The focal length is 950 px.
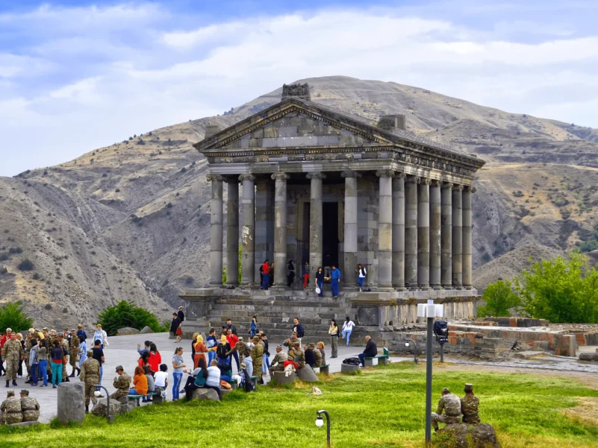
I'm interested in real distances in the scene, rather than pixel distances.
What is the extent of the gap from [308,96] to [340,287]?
9.92 metres

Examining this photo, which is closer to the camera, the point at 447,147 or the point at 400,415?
the point at 400,415

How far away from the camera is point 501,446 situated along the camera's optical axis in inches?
751

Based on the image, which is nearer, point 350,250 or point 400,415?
point 400,415

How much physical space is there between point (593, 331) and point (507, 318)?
788cm

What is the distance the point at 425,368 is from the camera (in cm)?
3271

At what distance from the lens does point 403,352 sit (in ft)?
125

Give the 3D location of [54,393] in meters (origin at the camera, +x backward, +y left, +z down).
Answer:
(-26.64, 6.88, 4.80)

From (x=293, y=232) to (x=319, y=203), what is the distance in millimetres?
4681

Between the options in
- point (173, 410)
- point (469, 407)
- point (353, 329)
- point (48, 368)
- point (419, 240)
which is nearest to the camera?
point (469, 407)

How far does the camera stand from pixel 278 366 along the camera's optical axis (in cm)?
2814

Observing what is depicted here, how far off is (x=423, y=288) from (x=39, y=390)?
2686 cm

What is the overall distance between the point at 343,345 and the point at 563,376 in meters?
12.2

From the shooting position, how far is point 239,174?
47.4 meters

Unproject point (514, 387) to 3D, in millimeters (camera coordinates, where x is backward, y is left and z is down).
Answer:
(-28185, -6294, 4790)

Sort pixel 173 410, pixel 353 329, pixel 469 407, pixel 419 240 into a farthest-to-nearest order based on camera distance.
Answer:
pixel 419 240, pixel 353 329, pixel 173 410, pixel 469 407

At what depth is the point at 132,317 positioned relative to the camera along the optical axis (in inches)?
2107

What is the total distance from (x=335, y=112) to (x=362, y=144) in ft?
6.62

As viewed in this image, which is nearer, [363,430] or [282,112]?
[363,430]

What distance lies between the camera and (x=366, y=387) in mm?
27527

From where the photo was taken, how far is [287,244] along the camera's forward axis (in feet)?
165

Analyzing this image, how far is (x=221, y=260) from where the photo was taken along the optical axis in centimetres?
4839

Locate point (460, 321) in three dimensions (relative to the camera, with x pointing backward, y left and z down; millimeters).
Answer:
(-49554, -8317, 5048)
